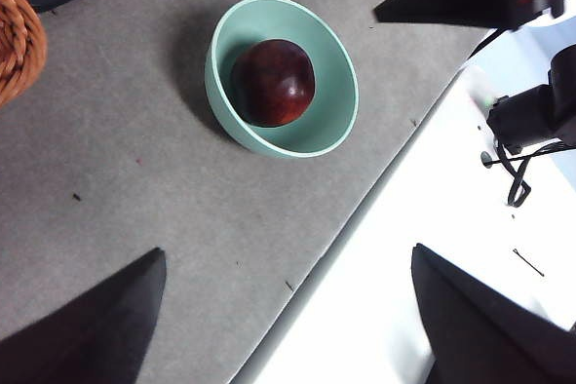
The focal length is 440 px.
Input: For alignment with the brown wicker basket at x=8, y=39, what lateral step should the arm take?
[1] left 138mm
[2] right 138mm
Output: [1] left 138mm
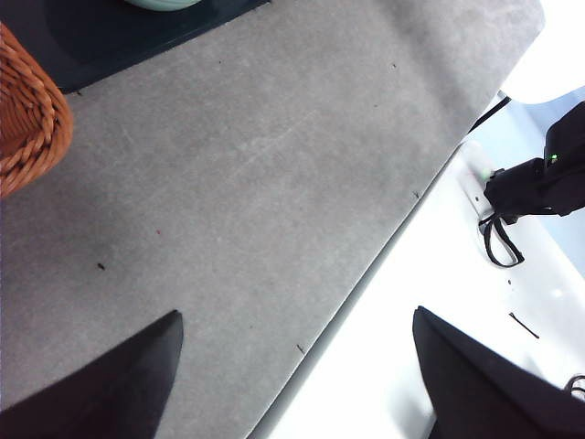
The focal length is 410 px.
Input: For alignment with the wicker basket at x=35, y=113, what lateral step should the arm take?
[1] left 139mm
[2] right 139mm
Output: [1] left 139mm
